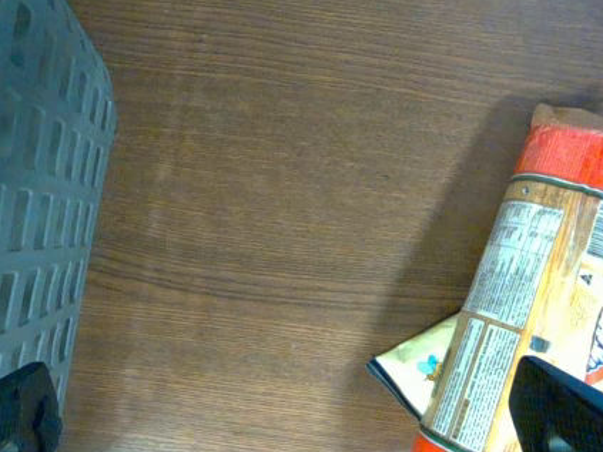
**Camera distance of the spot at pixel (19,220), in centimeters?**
22.2 centimeters.

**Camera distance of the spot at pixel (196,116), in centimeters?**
34.6 centimeters.

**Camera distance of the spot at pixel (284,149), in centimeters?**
34.7 centimeters.

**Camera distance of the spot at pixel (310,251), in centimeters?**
34.3 centimeters.

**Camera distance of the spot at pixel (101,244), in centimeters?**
33.9 centimeters.

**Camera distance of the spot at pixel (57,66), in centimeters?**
23.8 centimeters.

